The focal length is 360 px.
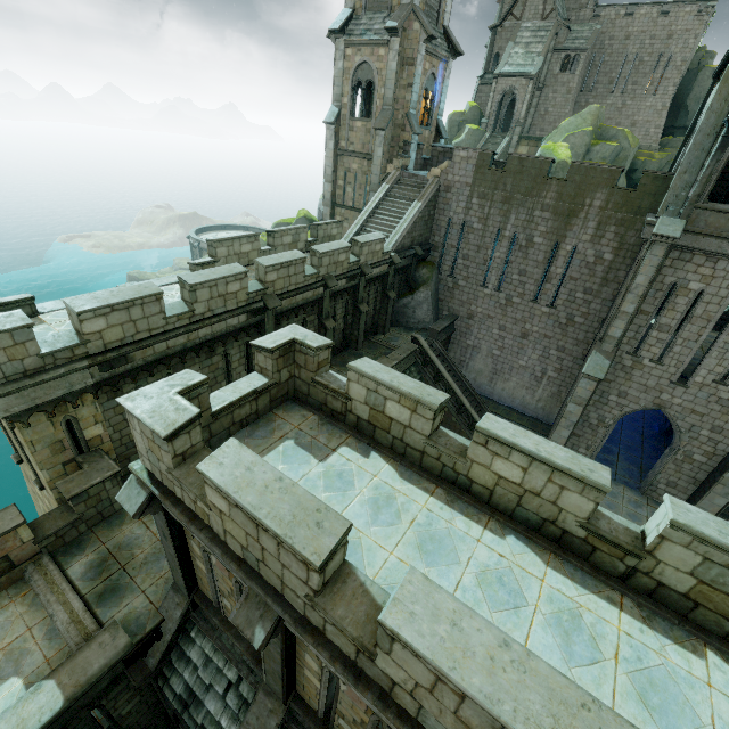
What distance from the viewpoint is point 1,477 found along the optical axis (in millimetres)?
46500

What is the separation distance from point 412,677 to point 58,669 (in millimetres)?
8354

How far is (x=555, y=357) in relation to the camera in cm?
2217

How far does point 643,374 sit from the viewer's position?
1719 cm

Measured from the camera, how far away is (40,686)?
23.9ft

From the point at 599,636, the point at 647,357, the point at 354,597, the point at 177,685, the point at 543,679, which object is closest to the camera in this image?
the point at 543,679

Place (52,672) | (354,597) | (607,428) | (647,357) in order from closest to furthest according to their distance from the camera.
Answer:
(354,597), (52,672), (647,357), (607,428)

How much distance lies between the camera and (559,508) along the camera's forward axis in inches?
232

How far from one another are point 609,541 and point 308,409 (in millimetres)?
6106

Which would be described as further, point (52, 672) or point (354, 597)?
point (52, 672)

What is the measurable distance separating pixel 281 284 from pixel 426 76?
1897 centimetres

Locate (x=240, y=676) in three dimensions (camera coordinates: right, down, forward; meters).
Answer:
(-2.83, 7.13, 8.34)

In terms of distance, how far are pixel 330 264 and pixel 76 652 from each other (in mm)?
14387

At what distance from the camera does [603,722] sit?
10.0ft

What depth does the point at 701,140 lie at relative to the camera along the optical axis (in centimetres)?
1400

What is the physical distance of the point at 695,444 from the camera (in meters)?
17.1

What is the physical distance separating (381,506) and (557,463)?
3.01m

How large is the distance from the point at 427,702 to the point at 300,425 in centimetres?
522

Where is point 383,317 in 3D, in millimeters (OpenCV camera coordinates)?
(1150, -2892, 22297)

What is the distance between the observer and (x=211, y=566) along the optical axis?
7656 mm

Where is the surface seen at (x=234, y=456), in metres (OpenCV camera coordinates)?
(-1.81, 1.27, 5.07)

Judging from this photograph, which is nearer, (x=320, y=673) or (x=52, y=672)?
(x=320, y=673)

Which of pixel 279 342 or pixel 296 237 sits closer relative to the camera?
pixel 279 342
